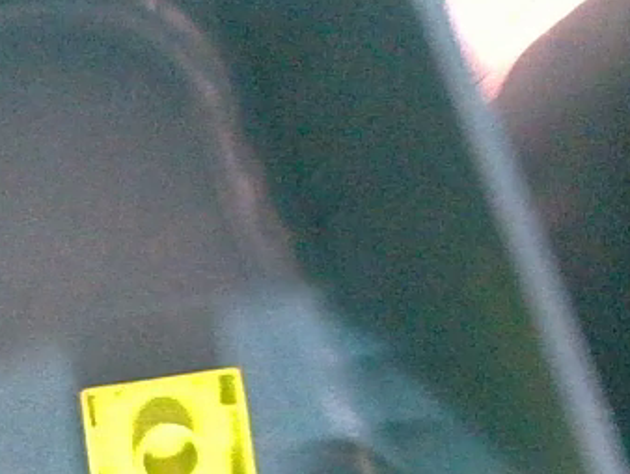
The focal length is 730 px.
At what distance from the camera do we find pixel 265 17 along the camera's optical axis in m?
0.152

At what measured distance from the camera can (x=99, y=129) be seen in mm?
154

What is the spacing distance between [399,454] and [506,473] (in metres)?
0.034

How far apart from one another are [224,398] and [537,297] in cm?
6.4

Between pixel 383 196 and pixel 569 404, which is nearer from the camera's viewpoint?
pixel 569 404

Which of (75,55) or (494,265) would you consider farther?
(75,55)

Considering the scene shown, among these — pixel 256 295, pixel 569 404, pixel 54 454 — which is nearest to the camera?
pixel 569 404

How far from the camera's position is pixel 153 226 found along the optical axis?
0.155 m

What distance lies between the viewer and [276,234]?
0.164 meters

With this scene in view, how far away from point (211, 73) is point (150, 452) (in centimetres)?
8.4

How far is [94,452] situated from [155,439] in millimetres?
12

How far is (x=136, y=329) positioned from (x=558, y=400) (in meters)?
0.083

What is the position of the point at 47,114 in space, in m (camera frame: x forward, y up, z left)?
(0.150, 0.025, 0.056)

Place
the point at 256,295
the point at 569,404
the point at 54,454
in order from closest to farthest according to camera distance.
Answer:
the point at 569,404 → the point at 54,454 → the point at 256,295

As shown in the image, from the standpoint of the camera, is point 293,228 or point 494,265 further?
point 293,228

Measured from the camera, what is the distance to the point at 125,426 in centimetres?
13.5

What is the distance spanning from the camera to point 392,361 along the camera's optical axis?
0.156m

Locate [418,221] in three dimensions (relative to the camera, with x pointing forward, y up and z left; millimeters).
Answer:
(135, 3, -19)

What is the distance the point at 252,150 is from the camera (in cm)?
16.6

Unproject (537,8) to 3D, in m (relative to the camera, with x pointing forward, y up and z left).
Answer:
(0.211, 0.062, -0.061)

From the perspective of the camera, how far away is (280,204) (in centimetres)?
16.5

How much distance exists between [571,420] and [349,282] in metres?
0.059

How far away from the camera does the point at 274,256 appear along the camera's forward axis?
0.163 meters
